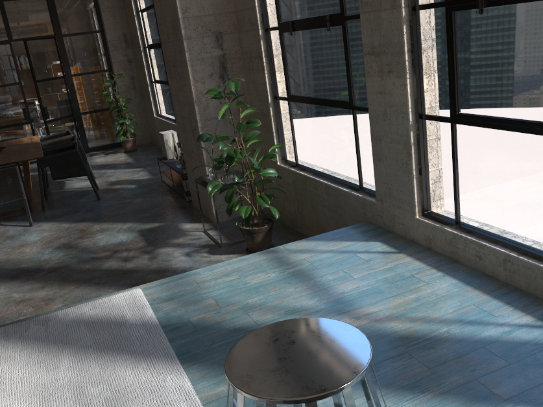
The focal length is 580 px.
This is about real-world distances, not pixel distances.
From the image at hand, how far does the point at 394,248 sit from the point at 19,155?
5.72 meters

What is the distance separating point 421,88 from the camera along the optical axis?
3.40 m

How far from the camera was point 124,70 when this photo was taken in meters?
11.5

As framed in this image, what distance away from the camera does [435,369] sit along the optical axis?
2.36 m

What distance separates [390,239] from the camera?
381 centimetres

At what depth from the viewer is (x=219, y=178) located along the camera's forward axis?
5364mm

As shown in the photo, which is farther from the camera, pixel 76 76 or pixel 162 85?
pixel 76 76

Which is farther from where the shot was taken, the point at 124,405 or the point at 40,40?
the point at 40,40

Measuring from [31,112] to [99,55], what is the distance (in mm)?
3765

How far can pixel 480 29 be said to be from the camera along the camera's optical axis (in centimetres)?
285

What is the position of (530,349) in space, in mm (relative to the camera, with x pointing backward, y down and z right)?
(-2397, 617, 1092)

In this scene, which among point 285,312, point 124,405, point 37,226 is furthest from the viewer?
point 37,226

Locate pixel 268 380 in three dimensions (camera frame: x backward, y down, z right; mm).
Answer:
(-1624, 501, -7)

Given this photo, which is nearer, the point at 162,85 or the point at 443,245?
the point at 443,245

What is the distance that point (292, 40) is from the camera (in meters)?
4.86

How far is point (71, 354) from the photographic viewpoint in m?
2.91

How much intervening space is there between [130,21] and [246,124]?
728cm

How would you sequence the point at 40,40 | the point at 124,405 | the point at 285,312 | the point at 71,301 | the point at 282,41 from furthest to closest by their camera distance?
1. the point at 40,40
2. the point at 282,41
3. the point at 71,301
4. the point at 285,312
5. the point at 124,405

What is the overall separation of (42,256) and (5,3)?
6887 mm

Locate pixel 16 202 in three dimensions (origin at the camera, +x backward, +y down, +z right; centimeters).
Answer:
(-840, -1, -368)

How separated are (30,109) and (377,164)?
12.4 m

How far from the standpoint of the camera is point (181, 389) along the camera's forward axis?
97.3 inches

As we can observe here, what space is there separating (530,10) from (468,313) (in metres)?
1.42
